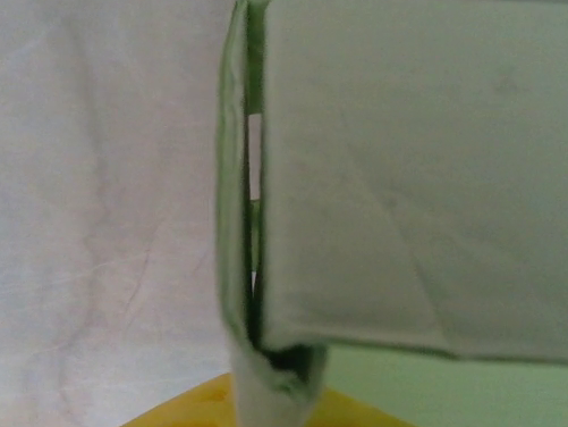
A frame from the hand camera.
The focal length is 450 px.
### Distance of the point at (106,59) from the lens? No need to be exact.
Close to 0.09 metres.

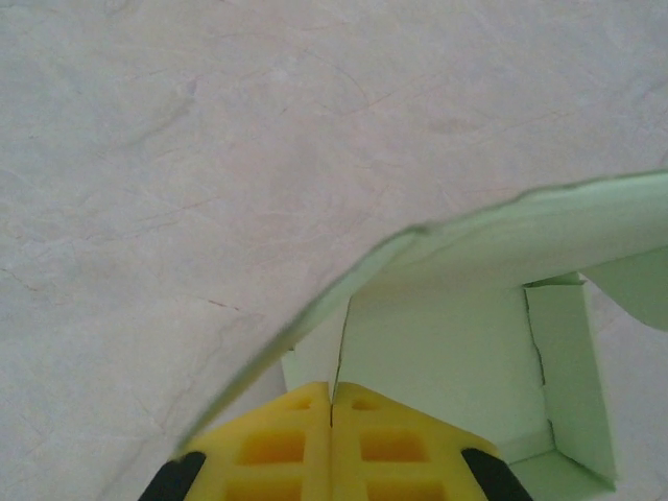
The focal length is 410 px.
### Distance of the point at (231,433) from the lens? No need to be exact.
Close to 0.07 metres.

